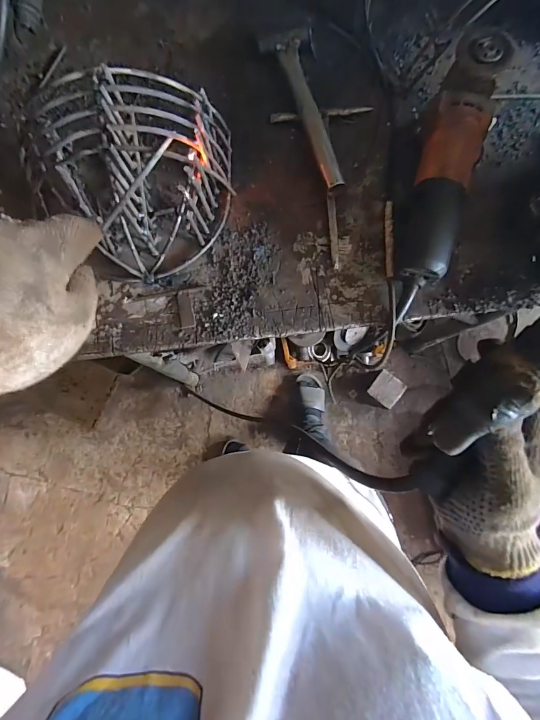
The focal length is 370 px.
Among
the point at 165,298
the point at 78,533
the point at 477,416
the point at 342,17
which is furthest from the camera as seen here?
the point at 78,533

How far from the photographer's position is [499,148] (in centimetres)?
47.6

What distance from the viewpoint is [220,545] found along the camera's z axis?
0.273 m

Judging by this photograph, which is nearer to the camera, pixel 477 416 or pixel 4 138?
pixel 477 416

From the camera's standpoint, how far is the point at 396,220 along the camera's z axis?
0.448 metres

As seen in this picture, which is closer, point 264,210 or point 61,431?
point 264,210

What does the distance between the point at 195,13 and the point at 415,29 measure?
29.9 centimetres

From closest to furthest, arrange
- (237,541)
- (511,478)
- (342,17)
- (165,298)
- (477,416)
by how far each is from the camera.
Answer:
(477,416), (511,478), (237,541), (165,298), (342,17)

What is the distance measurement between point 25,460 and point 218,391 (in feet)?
2.285

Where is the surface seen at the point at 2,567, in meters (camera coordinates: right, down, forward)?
(-0.877, 0.682, 1.208)

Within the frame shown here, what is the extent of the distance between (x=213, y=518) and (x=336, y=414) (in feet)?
3.402

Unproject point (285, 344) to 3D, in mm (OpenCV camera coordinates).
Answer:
(51, -49, 1183)

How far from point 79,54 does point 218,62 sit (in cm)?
18.7

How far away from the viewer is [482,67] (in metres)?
0.390

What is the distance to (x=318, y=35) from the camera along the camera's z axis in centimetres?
50.1

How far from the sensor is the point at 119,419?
128.9 cm

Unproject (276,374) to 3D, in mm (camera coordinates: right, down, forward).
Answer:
(24, 53, 1315)

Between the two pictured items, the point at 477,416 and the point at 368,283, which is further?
the point at 368,283

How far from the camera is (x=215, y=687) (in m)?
0.187

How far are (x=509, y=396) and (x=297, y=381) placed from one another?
107.0 centimetres

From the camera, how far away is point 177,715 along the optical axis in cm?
17.1

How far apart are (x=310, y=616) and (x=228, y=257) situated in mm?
375

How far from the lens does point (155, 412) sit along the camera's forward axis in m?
1.305
